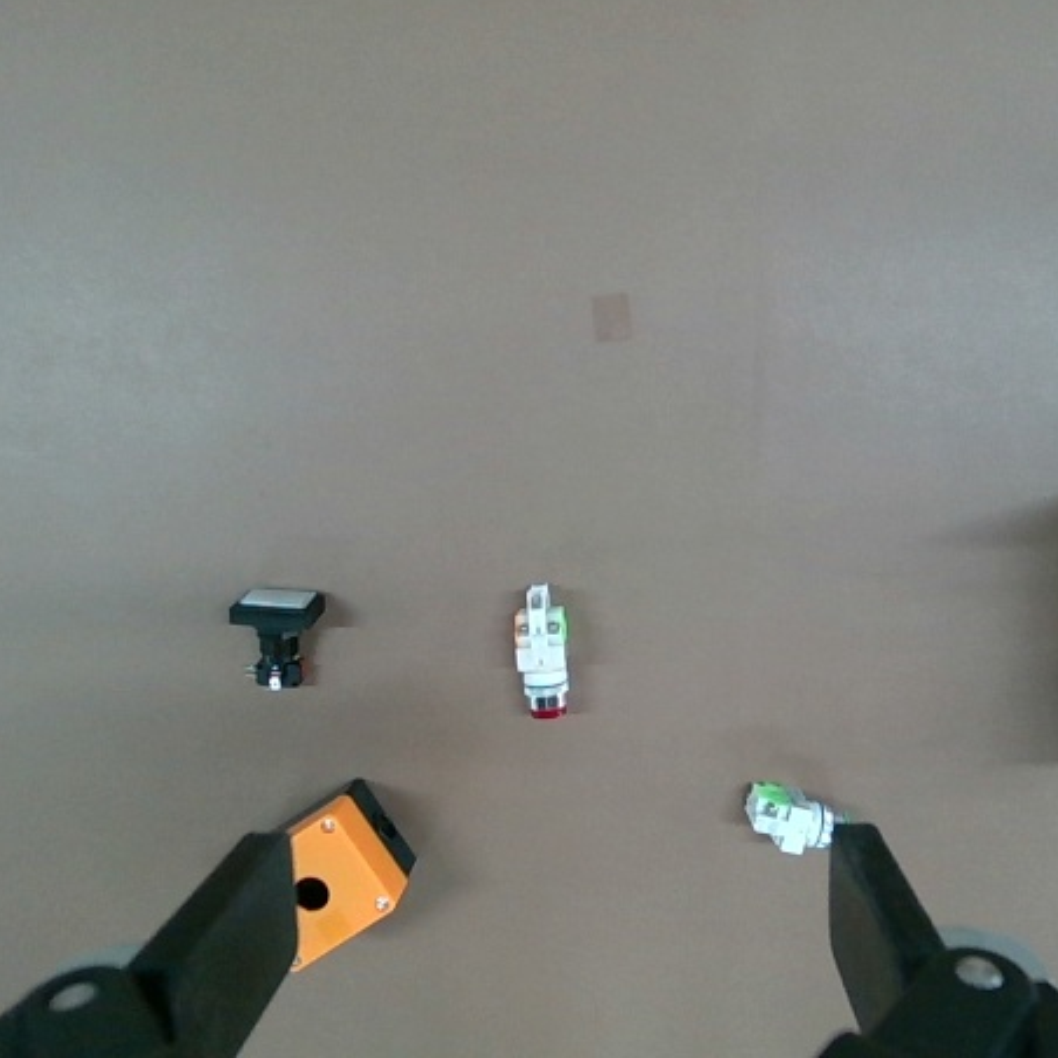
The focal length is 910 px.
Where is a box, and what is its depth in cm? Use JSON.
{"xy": [335, 874], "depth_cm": 53.9}
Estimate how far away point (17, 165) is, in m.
0.57
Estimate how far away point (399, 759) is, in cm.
60.3
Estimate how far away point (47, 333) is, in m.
0.58
